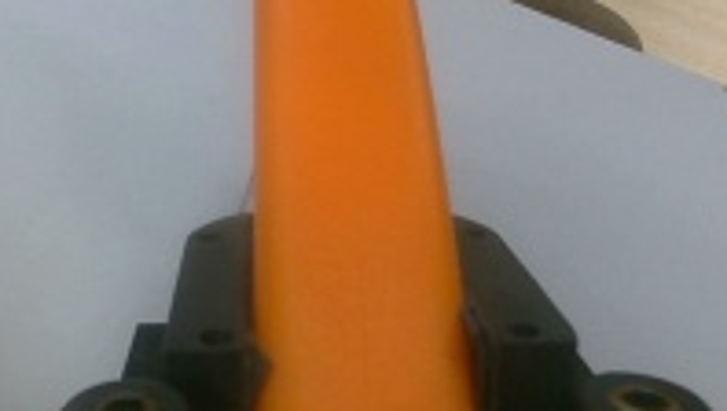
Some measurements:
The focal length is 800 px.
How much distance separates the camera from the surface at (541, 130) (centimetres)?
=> 21.9 centimetres.
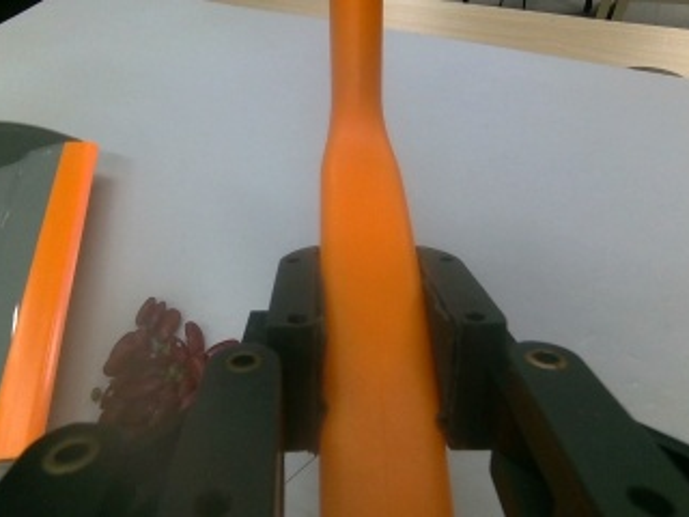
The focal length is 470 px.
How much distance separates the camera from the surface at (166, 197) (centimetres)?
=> 25.3 centimetres.
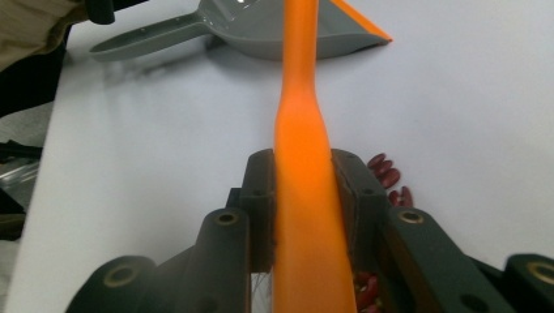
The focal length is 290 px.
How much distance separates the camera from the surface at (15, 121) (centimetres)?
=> 133.2 centimetres.
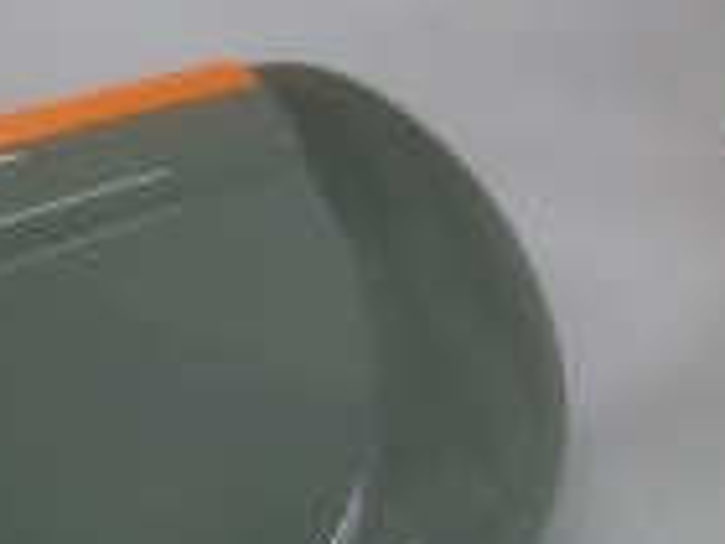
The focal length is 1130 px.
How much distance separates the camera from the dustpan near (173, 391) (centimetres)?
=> 19.7 centimetres.
